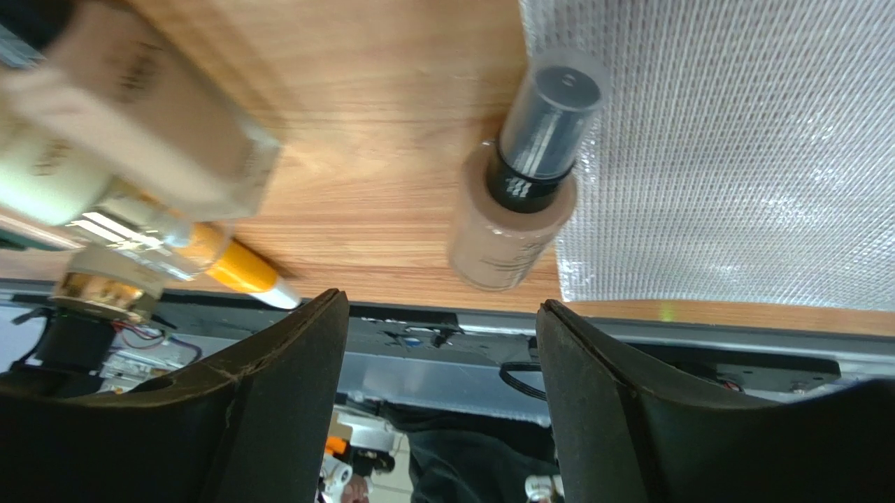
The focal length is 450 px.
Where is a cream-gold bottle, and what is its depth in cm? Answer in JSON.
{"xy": [517, 198], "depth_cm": 13.2}
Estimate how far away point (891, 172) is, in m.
0.135
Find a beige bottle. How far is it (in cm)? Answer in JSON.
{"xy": [101, 82], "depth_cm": 11.7}
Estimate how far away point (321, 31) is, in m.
0.124
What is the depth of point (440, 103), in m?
0.141
